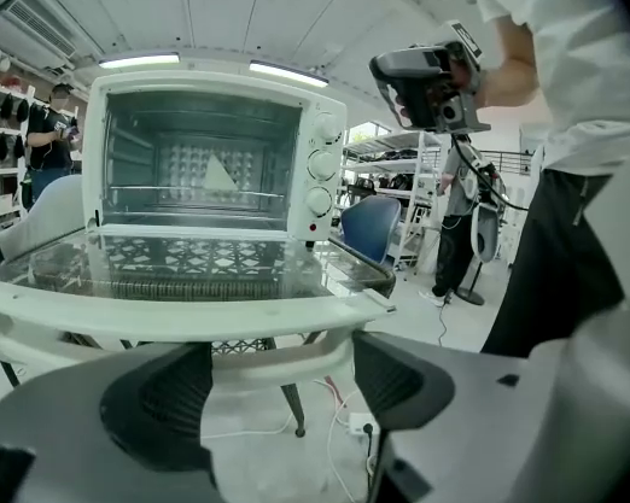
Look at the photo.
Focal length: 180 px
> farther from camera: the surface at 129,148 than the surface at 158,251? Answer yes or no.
Yes.
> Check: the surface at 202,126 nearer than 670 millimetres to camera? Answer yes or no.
Yes.
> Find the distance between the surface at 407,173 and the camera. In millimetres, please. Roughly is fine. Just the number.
2896
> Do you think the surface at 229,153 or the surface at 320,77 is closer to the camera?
surface at 229,153
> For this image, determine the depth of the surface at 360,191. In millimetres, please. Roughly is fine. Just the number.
2738
